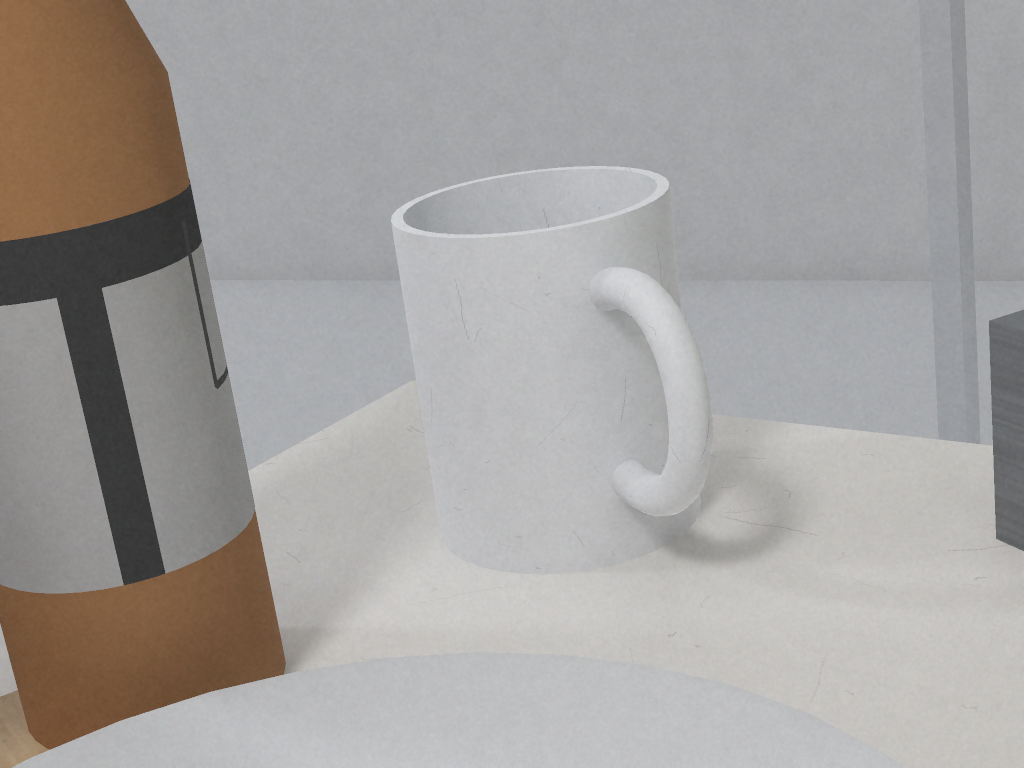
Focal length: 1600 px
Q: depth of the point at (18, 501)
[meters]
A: About 0.33 metres
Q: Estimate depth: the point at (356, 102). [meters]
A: About 3.56 metres
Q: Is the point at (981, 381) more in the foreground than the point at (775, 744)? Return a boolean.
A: False
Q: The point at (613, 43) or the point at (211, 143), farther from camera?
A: The point at (211, 143)
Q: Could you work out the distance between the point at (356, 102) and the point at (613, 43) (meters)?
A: About 0.63 metres
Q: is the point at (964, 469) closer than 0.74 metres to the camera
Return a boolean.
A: True
